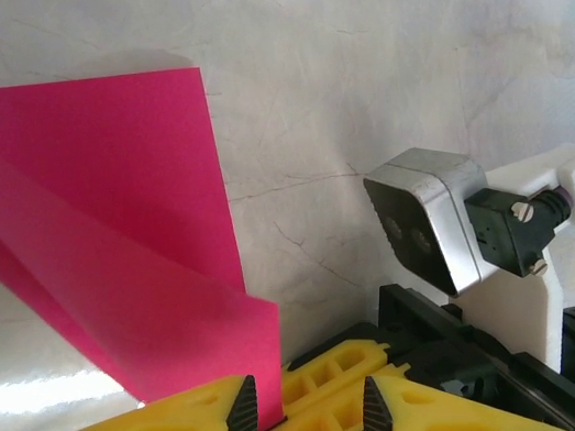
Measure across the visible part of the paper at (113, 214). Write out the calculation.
Real size ≈ 8.7 cm
Edge pixels: (101, 78), (129, 393)
Size in pixels = √((129 - 101)² + (393 - 78)²) = 316 px
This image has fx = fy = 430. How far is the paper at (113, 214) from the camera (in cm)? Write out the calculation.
Distance = focal length × real size / size in pixels = 430 × 8.7 / 316 = 11.8 cm
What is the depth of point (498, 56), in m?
0.245
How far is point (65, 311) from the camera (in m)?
0.110
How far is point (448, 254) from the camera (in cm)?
13.0
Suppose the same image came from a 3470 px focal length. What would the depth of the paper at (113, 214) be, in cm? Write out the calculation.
Distance = focal length × real size / size in pixels = 3470 × 8.7 / 316 = 95.5 cm
